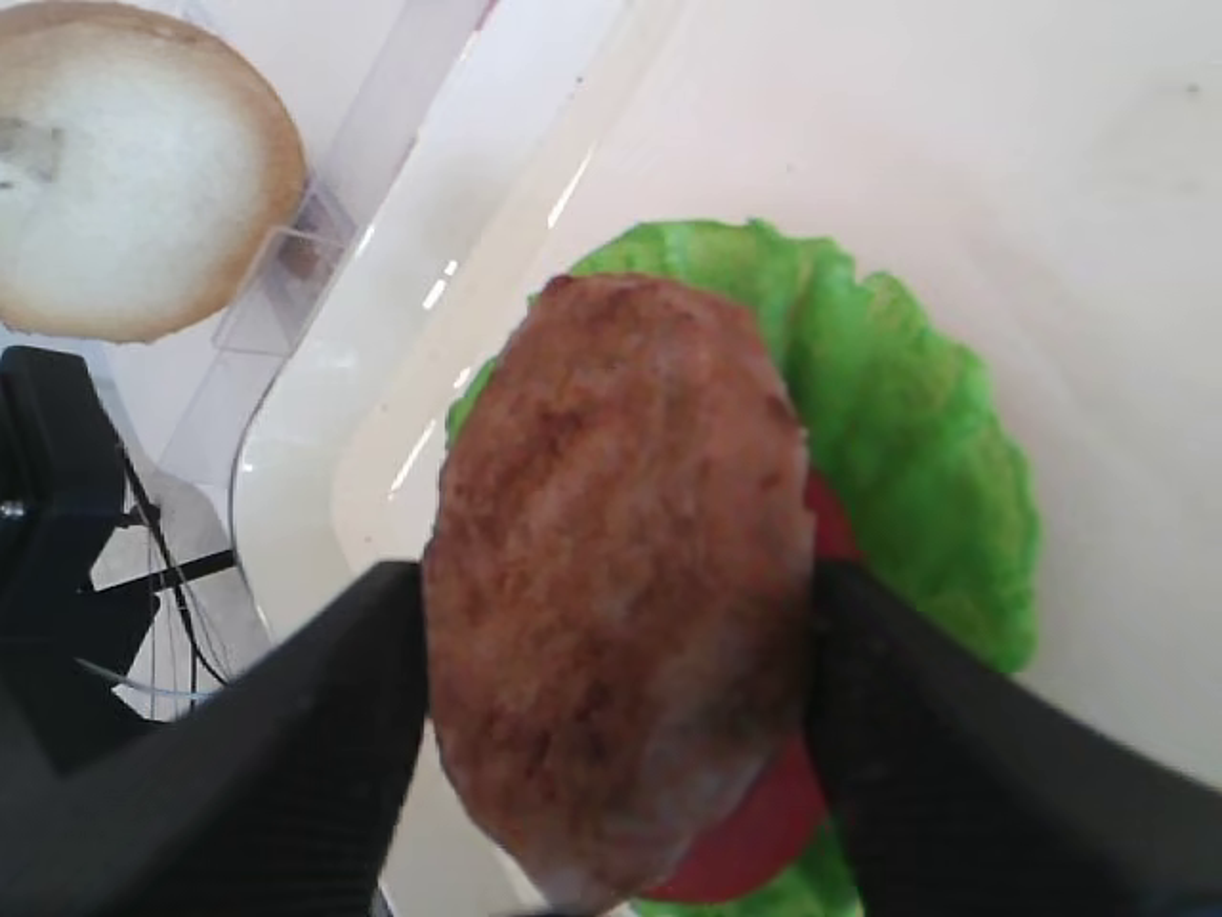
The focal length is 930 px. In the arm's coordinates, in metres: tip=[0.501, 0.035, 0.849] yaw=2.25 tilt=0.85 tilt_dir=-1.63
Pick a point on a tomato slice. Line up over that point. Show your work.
Tomato slice: at (739, 854)
Going straight down, the gripper lands at: (612, 620)
Gap right in the picture ≈ 0.006 m
Gap up in the picture ≈ -0.033 m
Picture right, in the arm's axes = (cos(yaw), sin(yaw)) = (cos(2.25), sin(2.25)) = (-0.628, 0.778)
Picture up, in the arm's axes = (-sin(yaw), cos(yaw)) = (-0.778, -0.628)
Move = gap right · picture right + gap up · picture up = 0.006 · (-0.628, 0.778) + (-0.033) · (-0.778, -0.628) = (0.022, 0.025) m
Target = tip + move = (0.501, 0.035) + (0.022, 0.025) = (0.523, 0.060) m
Length of the move = √(0.022² + 0.025²) = 0.033 m
Lined up to begin with (within 0.02 m)? 0.033 ≥ 0.02, so no
